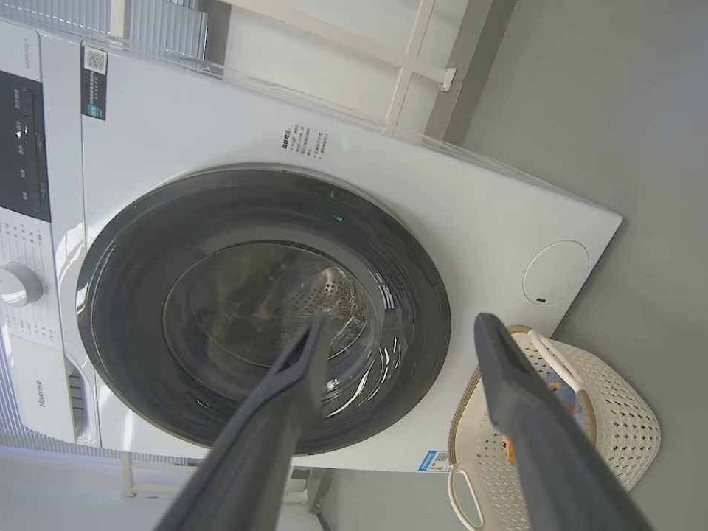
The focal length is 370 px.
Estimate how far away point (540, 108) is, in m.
0.829
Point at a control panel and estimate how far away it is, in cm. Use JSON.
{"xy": [7, 139], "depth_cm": 36.8}
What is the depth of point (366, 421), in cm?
58.2
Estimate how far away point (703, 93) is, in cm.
46.9
